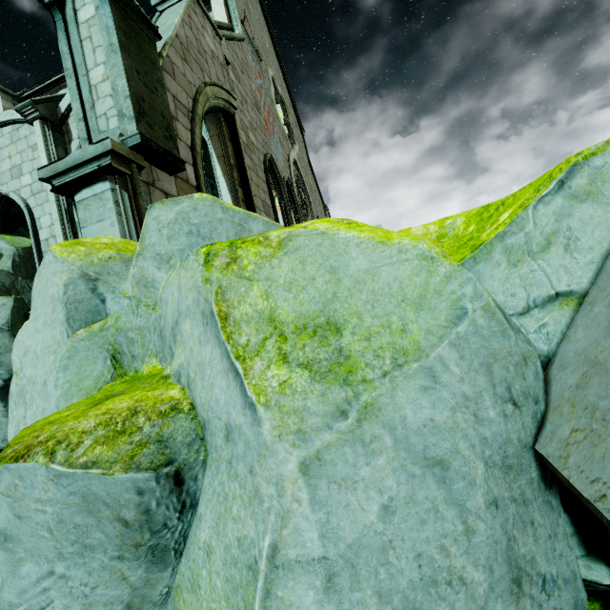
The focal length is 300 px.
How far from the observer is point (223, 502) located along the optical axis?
125 centimetres

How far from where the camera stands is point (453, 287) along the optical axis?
4.21 ft

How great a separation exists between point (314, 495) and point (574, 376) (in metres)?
1.14

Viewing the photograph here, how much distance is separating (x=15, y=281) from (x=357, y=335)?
14.3 meters

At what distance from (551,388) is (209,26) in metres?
11.2

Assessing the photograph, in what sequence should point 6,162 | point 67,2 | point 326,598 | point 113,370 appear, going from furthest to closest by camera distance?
point 6,162
point 67,2
point 113,370
point 326,598

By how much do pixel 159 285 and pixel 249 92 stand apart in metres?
11.1

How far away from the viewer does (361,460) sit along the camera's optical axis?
1.06 m

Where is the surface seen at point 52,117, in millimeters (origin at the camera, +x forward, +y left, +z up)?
(9992, 8259, 6136)

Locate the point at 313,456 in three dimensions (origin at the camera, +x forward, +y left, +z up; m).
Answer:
(1.04, -0.03, -0.51)

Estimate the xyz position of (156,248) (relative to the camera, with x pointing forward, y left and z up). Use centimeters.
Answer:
(317, 154, 59)

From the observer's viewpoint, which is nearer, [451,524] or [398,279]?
[451,524]

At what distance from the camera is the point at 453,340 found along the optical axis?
46.8 inches

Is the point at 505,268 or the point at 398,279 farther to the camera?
the point at 505,268

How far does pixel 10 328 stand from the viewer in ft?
32.3

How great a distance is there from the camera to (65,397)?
2645 millimetres

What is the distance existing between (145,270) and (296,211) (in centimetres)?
1225

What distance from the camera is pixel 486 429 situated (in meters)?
1.18

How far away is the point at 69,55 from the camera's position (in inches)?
164

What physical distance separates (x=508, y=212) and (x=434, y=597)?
2.08 meters

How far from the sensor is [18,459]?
50.6 inches

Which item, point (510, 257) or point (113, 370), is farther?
point (113, 370)

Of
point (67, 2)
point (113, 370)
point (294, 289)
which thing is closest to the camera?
point (294, 289)
